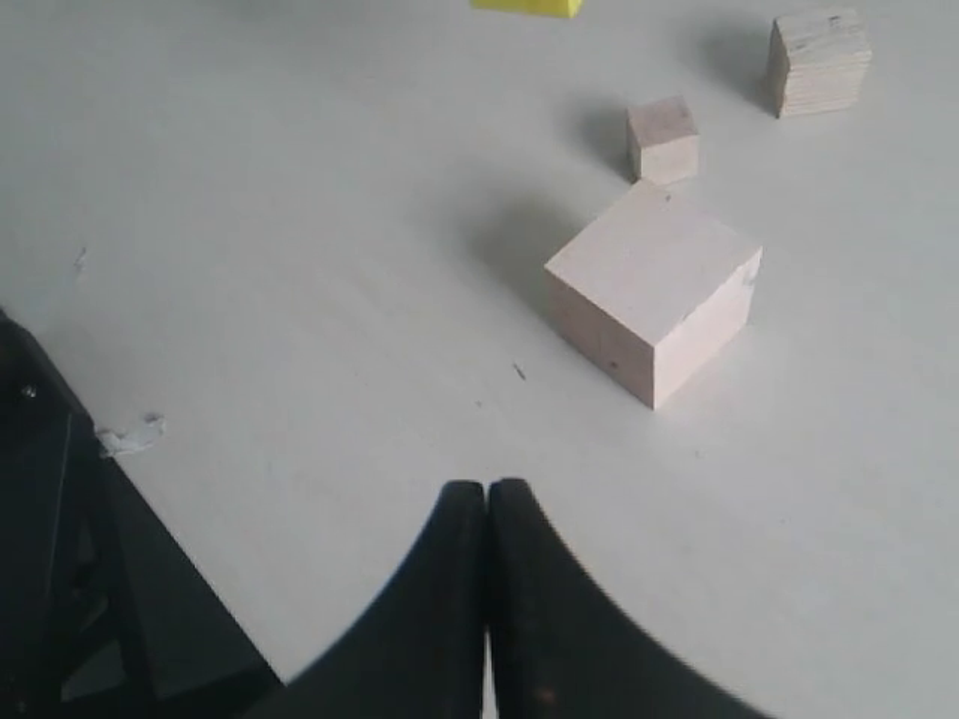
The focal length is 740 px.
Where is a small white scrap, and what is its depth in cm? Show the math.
Position in the image: (128, 435)
Edge pixels: (102, 446), (165, 425)
Apparent span = sqrt((165 - 102)**2 + (446 - 425)**2) = 66 px
Actual span ~ 4.3 cm
Depth = focal length * actual span / apparent span = 740 * 4.3 / 66 = 48.2 cm
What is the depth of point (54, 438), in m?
0.481
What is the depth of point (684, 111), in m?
0.489
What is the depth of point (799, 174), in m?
0.495
